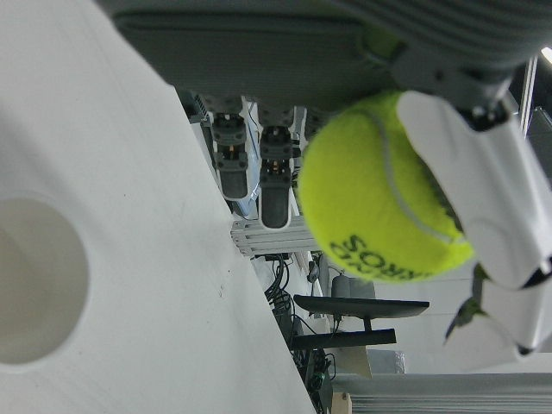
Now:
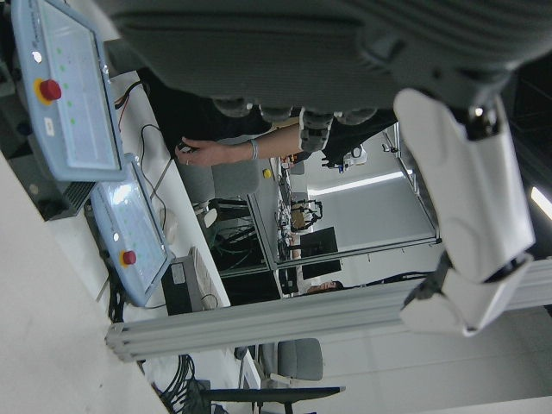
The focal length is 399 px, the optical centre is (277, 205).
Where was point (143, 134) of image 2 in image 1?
hidden
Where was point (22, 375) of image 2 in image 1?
[181, 247]
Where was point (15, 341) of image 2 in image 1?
[175, 218]
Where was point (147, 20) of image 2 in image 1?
on the gripper
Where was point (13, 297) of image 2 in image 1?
[172, 180]
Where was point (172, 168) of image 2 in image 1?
hidden
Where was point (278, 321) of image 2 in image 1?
hidden
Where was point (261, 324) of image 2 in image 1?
hidden
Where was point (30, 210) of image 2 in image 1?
[179, 106]
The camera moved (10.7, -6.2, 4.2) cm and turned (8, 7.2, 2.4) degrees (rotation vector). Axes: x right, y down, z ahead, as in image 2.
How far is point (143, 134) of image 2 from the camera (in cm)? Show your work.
In image 1: hidden, so can't triangulate
Depth ≈ 107.3 cm
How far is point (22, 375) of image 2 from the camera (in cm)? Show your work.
In image 1: (181, 247)
Lens distortion: small
Corrected for the turn = (181, 247) rotated by (-8, -7.2, -2.4) degrees = (126, 313)
Shift in x = 126 - 22 = 104 px
Pixels from centre = 126 - 277 = -151 px
Depth = (focal length × move right - pixels from centre × move ahead) / shift = (399 × 10.7 - (-151) × 4.2) / 104 = (4269.3 - (-634.2)) / 104 = 4903.5 / 104 = 47.1 cm
